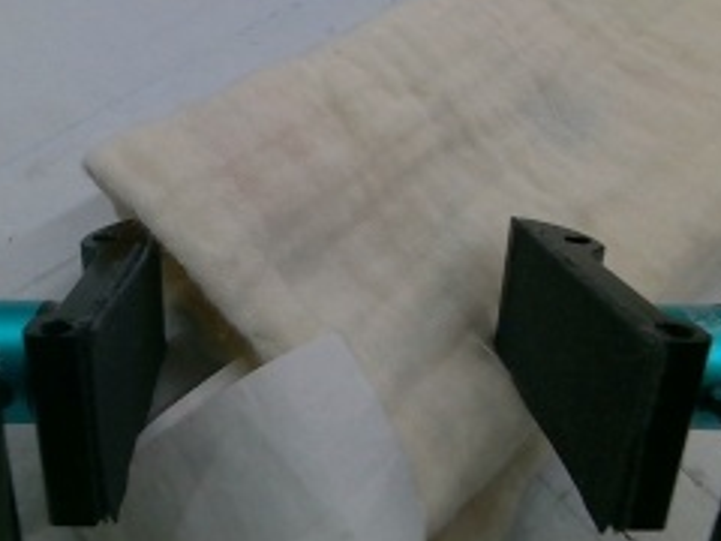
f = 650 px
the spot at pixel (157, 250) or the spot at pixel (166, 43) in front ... The spot at pixel (157, 250)
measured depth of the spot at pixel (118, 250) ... 8.4 cm
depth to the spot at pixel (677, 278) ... 10.2 cm
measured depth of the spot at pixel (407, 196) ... 9.7 cm
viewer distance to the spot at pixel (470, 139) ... 11.0 cm
